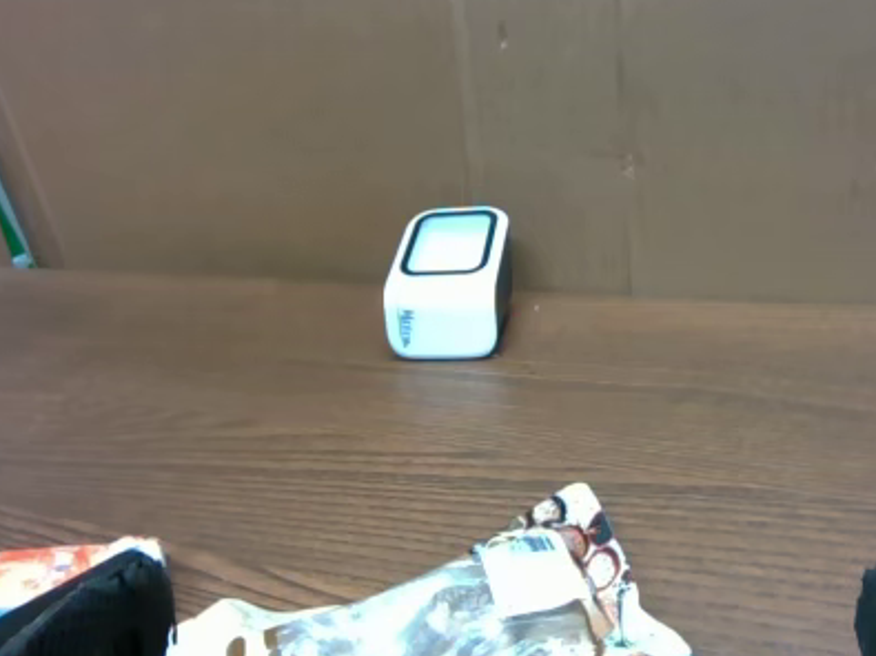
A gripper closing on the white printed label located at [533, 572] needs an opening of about 37 millimeters.
